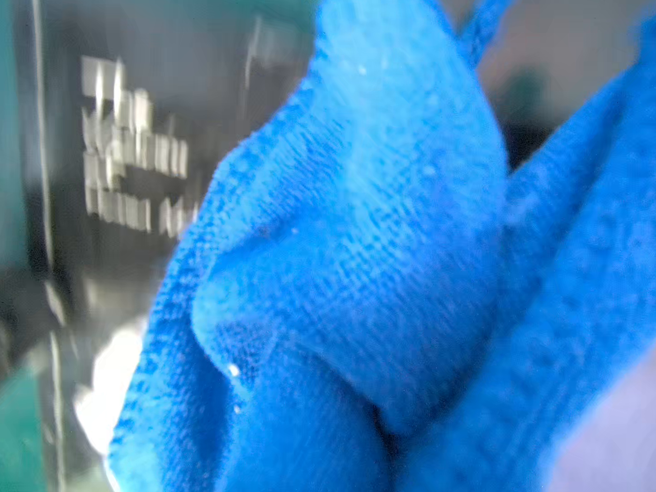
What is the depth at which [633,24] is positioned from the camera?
61mm

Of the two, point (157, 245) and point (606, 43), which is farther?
point (157, 245)

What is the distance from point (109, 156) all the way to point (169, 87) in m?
0.024

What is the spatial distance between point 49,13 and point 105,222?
0.048m

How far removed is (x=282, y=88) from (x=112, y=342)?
0.306 ft

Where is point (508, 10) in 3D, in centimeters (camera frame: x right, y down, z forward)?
(4.2, -5.1, 6.5)

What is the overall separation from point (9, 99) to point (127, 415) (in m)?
0.080

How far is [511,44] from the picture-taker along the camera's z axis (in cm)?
6.7

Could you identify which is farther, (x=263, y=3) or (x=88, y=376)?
(x=88, y=376)

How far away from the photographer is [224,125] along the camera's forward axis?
0.269ft

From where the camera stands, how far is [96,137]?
0.086 meters

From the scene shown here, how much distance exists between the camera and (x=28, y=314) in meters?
0.105

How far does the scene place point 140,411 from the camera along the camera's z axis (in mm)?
82

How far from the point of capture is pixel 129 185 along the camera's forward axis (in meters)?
0.089

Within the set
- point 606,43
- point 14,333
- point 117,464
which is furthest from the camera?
point 14,333

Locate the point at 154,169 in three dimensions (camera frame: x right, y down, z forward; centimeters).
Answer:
(-4.6, -1.9, 8.7)

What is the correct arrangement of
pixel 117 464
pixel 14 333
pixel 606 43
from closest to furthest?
pixel 606 43
pixel 117 464
pixel 14 333

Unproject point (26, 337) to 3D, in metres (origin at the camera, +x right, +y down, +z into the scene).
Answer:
(-0.093, 0.027, 0.108)

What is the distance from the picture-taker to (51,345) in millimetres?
112

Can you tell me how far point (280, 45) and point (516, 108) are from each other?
0.060 metres

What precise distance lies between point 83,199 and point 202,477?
76 millimetres

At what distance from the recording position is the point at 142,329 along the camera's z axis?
0.343 ft
